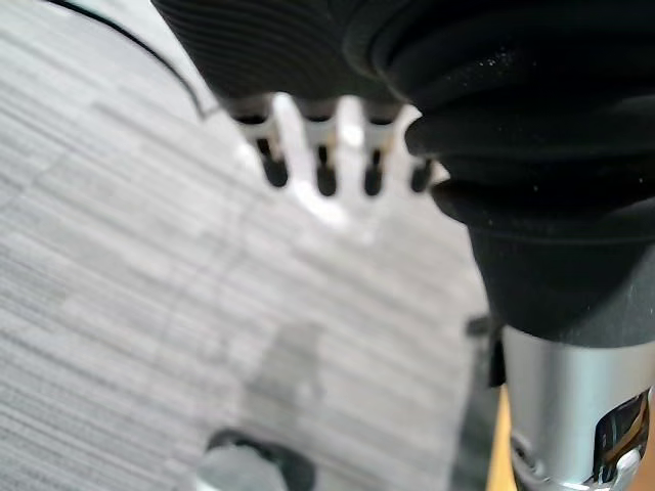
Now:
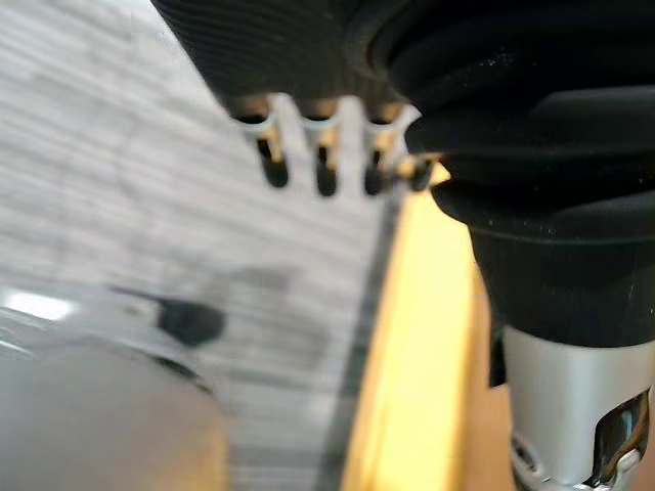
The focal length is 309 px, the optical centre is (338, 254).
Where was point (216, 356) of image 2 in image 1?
out of view
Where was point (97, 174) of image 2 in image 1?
[229, 312]
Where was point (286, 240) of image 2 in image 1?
[376, 382]
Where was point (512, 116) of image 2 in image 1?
on the gripper
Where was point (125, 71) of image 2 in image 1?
[263, 226]
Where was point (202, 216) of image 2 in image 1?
[305, 353]
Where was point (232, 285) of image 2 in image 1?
[324, 429]
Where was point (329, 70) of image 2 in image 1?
on the gripper
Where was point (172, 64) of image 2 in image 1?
[297, 219]
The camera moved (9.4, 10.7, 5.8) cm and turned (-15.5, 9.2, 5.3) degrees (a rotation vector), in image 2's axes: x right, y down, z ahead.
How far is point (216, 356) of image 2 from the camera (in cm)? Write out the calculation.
Match in image 1: out of view, so can't triangulate
Depth by eye ≈ 53.9 cm
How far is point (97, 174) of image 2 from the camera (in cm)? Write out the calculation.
Match in image 1: (229, 312)
Lens distortion: small
With the camera's turn undone = (229, 312) rotated by (15.5, -9.2, -5.3) degrees = (174, 241)
Parallax in x = 174 - 97 = 77 px
Pixels from centre = 174 - 338 = -164 px
Depth = (focal length × move right - pixels from centre × move ahead) / parallax = (309 × 9.4 - (-164) × 5.8) / 77 = (2904.6 - (-951.2)) / 77 = 3855.8 / 77 = 50.1 cm
